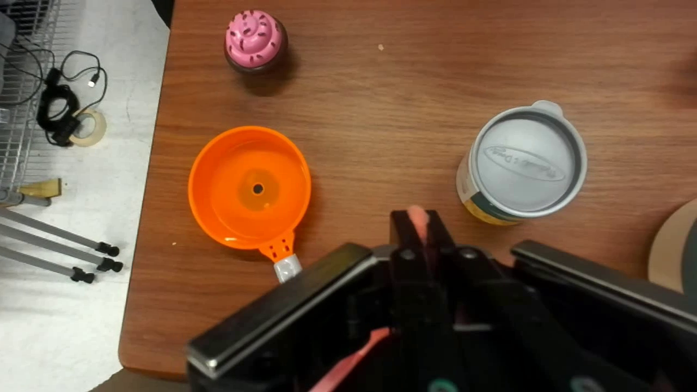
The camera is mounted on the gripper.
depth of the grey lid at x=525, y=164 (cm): 24.3
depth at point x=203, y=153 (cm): 28.9
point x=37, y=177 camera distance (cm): 118.6
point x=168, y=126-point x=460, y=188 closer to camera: point x=460, y=188
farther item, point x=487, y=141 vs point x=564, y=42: point x=564, y=42
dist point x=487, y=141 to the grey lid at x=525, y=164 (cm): 2.7
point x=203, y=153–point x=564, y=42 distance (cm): 28.7
